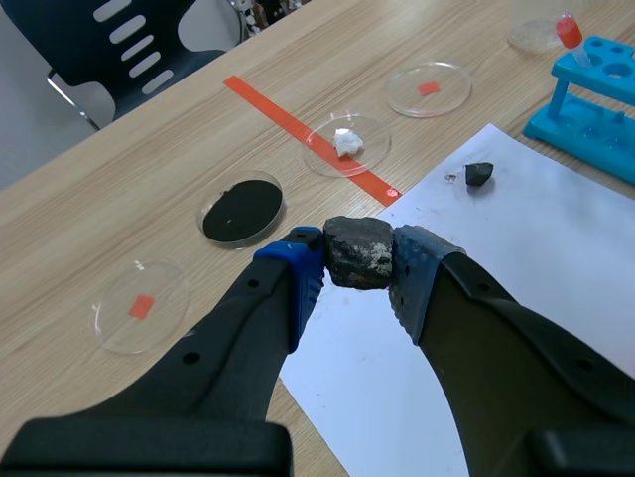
- Is the surface at (106,43) at less than 20 inches from the camera? Yes or no?
- No.
- What depth would a depth sensor at the camera report for the mineral seen at (359,248)? No need to be exact. Reply in plain English.
- The z-distance from the camera to the mineral seen at (359,248) is 5 inches.
- How far apart are the mineral seen at (359,248) and the surface at (548,71) in real space, point to point? No need to be exact. Reply in plain English.
- Measured point to point, the mineral seen at (359,248) and the surface at (548,71) are 15 inches apart.
- Estimate the distance between the camera and the surface at (267,65). No need to be exact. Reply in plain English.
- The z-distance from the camera to the surface at (267,65) is 20 inches.
- Depth of the surface at (55,19) from the viewer? No need to be exact. Reply in plain English.
- The surface at (55,19) lies at roughly 33 inches from the camera.
